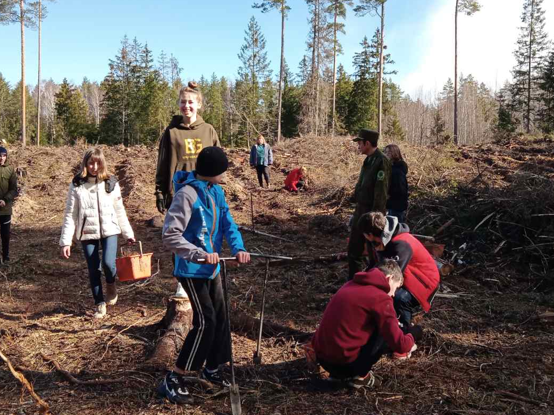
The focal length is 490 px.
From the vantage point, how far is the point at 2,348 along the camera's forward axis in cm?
476

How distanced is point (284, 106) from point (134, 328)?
129ft

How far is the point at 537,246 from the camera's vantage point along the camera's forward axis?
25.0ft

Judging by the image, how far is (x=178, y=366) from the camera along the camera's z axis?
376 cm

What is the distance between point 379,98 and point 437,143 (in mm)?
4450

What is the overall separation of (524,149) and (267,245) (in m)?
16.3

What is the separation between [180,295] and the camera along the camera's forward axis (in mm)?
5048

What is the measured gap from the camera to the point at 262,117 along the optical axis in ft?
125

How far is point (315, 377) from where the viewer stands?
14.0ft

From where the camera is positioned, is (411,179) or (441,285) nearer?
(441,285)

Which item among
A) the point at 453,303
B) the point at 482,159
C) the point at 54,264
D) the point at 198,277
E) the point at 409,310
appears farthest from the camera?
the point at 482,159

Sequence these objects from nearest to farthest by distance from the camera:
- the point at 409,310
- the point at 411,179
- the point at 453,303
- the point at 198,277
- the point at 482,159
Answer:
1. the point at 198,277
2. the point at 409,310
3. the point at 453,303
4. the point at 411,179
5. the point at 482,159

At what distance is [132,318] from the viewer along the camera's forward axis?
5608 mm

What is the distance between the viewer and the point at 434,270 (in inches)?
192

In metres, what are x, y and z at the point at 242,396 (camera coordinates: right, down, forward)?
(-0.26, 1.46, 3.90)

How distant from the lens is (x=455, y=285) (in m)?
7.13

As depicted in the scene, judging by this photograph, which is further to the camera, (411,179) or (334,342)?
(411,179)

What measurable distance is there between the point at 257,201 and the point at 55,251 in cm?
677

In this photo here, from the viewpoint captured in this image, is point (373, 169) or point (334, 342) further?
point (373, 169)

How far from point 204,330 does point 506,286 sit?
5.11 m

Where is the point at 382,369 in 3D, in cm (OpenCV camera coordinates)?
(94, 143, 443)

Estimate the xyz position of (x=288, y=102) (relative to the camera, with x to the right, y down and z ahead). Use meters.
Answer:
(1.03, -9.29, 43.11)

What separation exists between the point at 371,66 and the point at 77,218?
126ft
